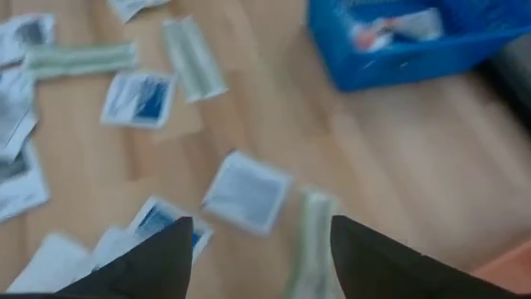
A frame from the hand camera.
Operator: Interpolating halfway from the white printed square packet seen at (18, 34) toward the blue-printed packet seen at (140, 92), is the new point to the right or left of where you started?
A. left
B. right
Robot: B
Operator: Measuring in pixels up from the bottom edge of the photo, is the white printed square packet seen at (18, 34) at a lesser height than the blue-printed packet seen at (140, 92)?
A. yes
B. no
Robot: B
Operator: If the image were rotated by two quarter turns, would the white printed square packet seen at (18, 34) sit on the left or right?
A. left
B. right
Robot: B
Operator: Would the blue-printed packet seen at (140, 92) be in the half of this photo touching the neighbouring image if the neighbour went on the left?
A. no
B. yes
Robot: B
